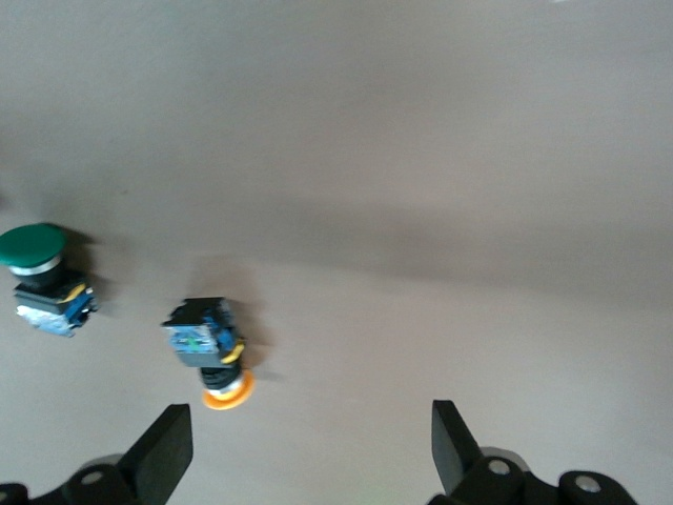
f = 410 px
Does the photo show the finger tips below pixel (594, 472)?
No
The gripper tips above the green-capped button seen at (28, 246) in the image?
No
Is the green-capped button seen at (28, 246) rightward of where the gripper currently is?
No
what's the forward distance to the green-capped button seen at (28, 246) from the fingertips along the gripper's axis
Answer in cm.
10.0
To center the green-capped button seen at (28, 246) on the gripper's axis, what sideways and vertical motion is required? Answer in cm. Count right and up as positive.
(-18.9, 6.0)
